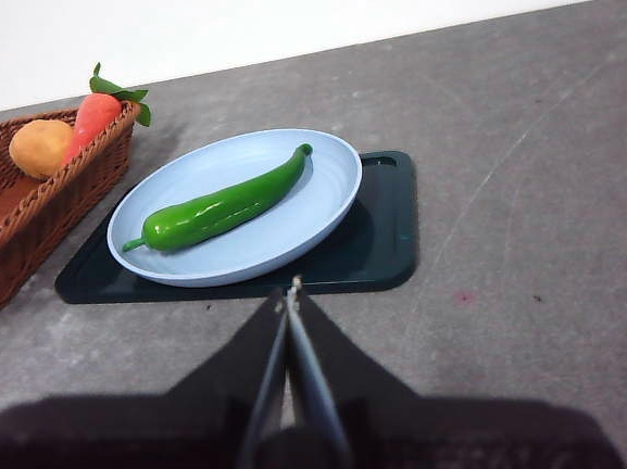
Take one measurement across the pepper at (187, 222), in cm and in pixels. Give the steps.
True span ≈ 15.1 cm
Edges: (125, 251), (303, 170)
Span in pixels = √((303 − 125)² + (251 − 170)²) = 196 px
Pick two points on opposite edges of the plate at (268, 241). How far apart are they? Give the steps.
True span ≈ 18.9 cm
Edges: (110, 251), (361, 167)
Span in pixels = √((361 − 110)² + (251 − 167)²) = 265 px
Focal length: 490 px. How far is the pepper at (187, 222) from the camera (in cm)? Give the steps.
Distance = focal length × true span ÷ span in pixels = 490 × 15.1 ÷ 196 = 37.8 cm
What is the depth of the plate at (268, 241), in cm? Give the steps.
Distance = focal length × true span ÷ span in pixels = 490 × 18.9 ÷ 265 = 34.9 cm
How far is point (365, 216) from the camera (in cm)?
35.7
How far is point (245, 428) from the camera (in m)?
0.071
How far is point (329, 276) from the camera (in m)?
0.306
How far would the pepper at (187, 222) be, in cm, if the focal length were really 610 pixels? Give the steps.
Distance = focal length × true span ÷ span in pixels = 610 × 15.1 ÷ 196 = 47.0 cm
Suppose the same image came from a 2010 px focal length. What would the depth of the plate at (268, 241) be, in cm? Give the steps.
Distance = focal length × true span ÷ span in pixels = 2010 × 18.9 ÷ 265 = 143.4 cm
